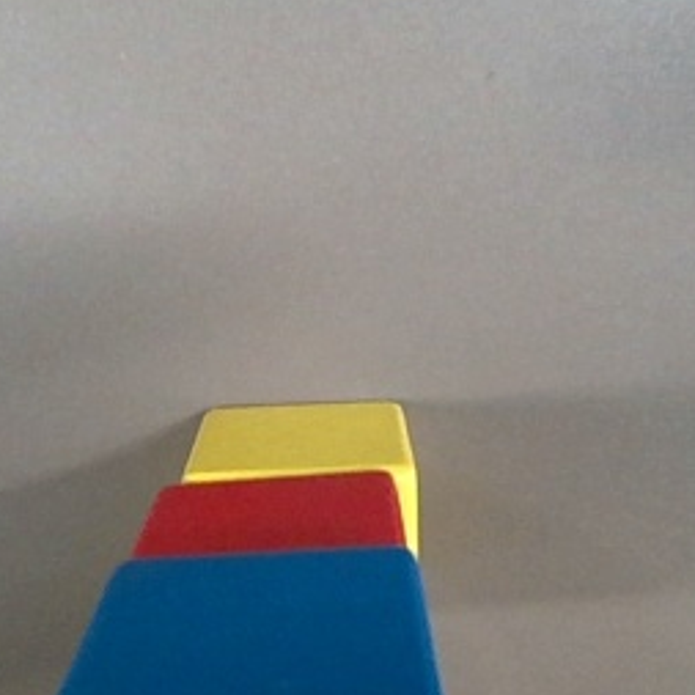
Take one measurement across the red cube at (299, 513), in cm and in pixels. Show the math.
True size ≈ 4.7 cm
Edge pixels: (147, 521), (400, 508)
Apparent size = √((400 - 147)² + (521 - 508)²) = 253 px
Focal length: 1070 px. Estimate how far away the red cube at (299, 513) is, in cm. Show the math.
Depth = focal length · true size / apparent size = 1070 · 4.7 / 253 = 19.9 cm
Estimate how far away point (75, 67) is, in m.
0.242
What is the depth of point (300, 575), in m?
0.168
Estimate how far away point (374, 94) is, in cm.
24.5
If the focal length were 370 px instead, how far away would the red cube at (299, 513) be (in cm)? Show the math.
Depth = focal length · true size / apparent size = 370 · 4.7 / 253 = 6.9 cm
